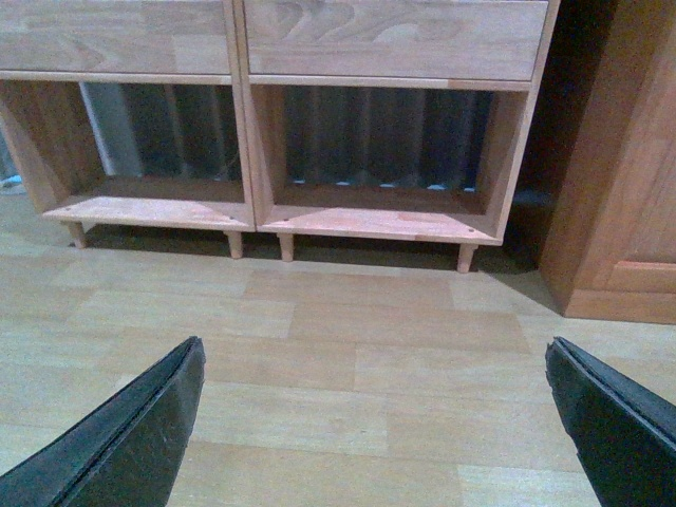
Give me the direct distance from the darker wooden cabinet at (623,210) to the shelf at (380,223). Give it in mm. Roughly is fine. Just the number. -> 526
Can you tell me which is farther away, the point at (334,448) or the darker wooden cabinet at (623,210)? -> darker wooden cabinet at (623,210)
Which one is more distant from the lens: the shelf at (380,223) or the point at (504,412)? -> shelf at (380,223)
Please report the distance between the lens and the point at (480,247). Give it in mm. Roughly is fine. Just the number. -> 1191
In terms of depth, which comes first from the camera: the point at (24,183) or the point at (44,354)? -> point at (44,354)
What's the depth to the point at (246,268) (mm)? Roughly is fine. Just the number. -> 1107
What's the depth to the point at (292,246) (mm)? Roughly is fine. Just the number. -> 1124
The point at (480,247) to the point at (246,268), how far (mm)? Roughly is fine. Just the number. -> 651
